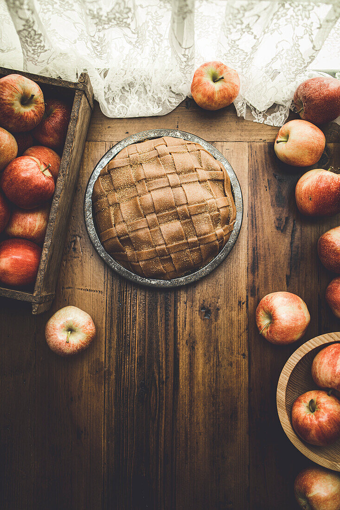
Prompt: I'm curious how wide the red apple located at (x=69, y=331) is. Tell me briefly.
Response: Best guess: 79 mm.

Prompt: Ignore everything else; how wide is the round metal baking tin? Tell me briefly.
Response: Best guess: 252 mm.

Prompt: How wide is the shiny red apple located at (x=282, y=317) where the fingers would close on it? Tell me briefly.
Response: About 82 mm, judging by the image.

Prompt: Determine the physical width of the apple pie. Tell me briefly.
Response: 198 mm wide.

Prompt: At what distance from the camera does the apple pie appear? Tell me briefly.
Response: Maybe 521 mm.

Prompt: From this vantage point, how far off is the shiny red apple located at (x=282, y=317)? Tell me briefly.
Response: 574 mm, roughly.

